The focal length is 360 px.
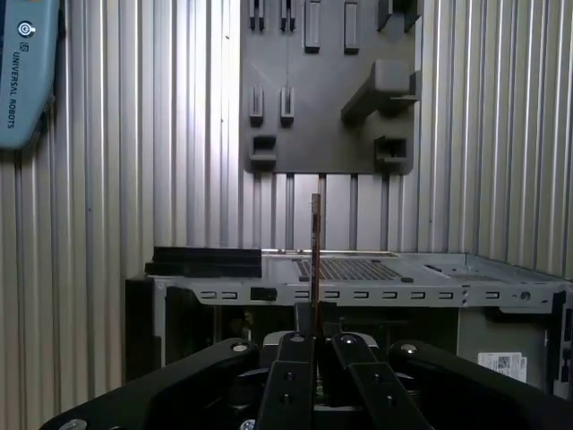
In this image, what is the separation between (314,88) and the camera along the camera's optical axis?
41.4 cm

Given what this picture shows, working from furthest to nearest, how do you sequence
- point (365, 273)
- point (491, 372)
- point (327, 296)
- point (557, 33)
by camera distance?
point (557, 33), point (365, 273), point (327, 296), point (491, 372)

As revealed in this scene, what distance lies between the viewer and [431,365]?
104 millimetres

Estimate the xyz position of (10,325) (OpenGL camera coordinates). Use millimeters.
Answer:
(-329, -127, -416)

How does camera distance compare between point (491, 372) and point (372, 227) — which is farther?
point (372, 227)

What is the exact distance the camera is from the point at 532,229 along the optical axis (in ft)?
1.466

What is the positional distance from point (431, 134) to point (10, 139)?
472 mm

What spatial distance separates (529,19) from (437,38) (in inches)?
4.76

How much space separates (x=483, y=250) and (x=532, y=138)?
0.154m

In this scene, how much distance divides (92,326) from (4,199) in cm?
18.0

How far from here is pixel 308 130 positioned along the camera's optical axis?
1.373 ft

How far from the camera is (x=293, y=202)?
42.9 cm

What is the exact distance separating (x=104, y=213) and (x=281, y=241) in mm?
213

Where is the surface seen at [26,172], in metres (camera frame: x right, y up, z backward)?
(-0.303, 0.054, -0.406)

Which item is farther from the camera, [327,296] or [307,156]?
[307,156]

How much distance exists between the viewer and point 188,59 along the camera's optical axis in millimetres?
411

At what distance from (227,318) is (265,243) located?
9.8 centimetres

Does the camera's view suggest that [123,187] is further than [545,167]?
No

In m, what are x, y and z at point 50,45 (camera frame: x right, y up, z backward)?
(-0.247, 0.181, -0.365)

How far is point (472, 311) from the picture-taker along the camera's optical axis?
11.28 inches

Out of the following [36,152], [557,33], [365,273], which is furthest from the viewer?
[557,33]

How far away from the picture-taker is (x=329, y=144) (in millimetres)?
421

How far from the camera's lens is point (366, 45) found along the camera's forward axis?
414 millimetres
